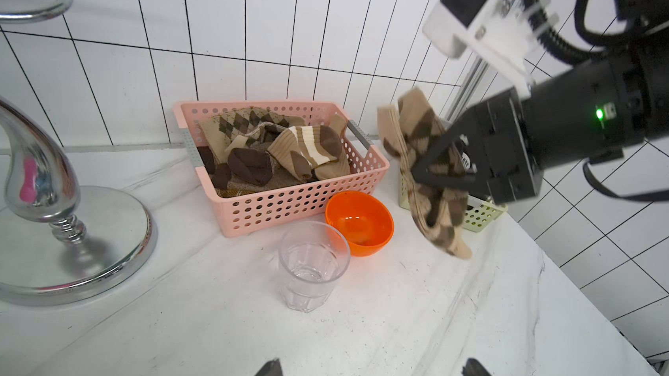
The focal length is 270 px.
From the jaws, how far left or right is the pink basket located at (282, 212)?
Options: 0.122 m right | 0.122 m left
0.122 m left
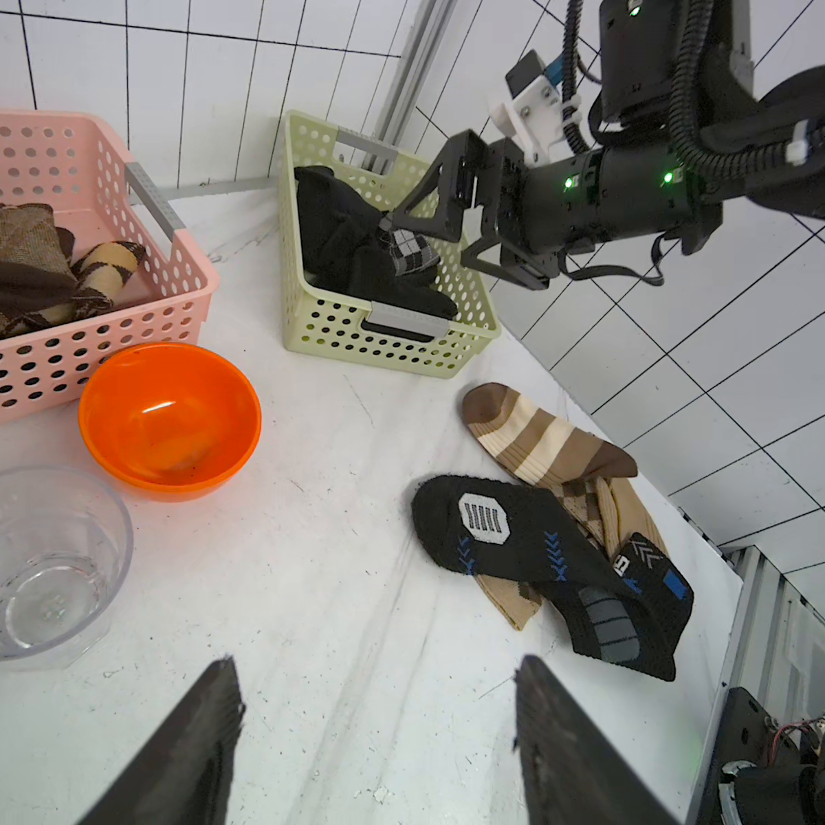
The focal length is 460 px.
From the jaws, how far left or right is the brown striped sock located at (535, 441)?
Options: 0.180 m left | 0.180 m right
0.180 m right
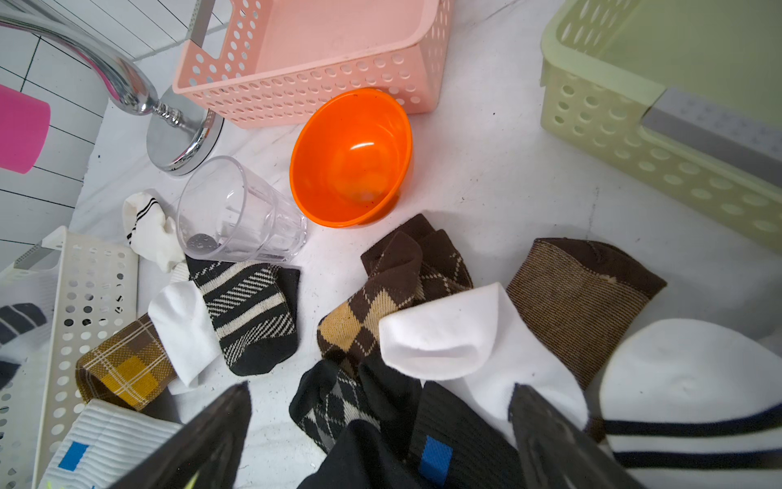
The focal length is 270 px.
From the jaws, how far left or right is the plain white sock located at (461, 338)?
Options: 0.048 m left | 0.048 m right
0.048 m right
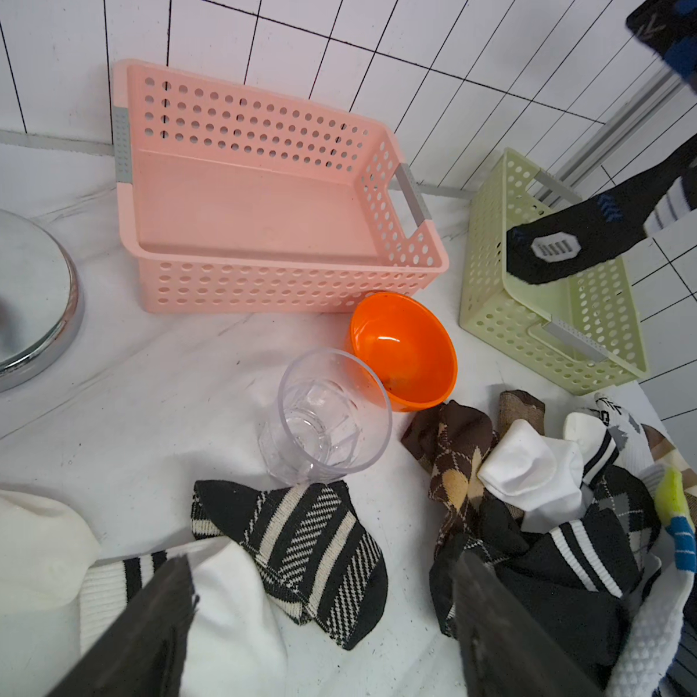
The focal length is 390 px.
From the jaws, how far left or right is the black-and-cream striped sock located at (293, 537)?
0.011 m left
